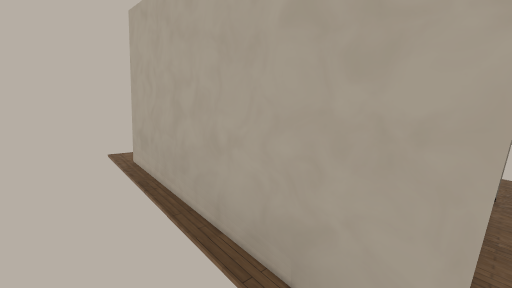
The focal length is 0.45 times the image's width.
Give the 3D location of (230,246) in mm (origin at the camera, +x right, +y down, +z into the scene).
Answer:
(-226, 908, 2116)

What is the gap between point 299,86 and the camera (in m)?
1.51

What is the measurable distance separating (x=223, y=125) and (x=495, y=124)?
1.74 meters

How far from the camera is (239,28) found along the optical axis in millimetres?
1888

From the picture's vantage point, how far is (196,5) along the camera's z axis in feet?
7.66

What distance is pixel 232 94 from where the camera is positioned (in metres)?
2.02

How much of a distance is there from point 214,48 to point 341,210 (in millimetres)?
1717

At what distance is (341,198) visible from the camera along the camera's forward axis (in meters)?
1.35

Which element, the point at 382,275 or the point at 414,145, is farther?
the point at 382,275

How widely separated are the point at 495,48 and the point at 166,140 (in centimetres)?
309.6

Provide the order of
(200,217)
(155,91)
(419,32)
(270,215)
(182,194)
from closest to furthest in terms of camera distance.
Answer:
(419,32)
(270,215)
(200,217)
(182,194)
(155,91)

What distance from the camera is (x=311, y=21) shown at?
140.5 centimetres

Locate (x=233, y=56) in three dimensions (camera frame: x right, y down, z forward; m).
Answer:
(-0.186, -0.723, 1.973)

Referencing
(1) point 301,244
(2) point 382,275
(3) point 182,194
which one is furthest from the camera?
(3) point 182,194

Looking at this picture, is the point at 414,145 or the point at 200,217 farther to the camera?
the point at 200,217

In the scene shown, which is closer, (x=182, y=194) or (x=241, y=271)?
(x=241, y=271)

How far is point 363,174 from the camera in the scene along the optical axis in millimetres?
1251

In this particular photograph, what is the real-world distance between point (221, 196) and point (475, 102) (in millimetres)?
1917

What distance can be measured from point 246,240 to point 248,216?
22.6 centimetres

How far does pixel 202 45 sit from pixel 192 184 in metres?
1.48

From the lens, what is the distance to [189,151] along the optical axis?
2.70 metres

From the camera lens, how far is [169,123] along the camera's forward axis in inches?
119.89

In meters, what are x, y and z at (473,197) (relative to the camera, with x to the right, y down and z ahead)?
(0.853, 0.210, 0.936)
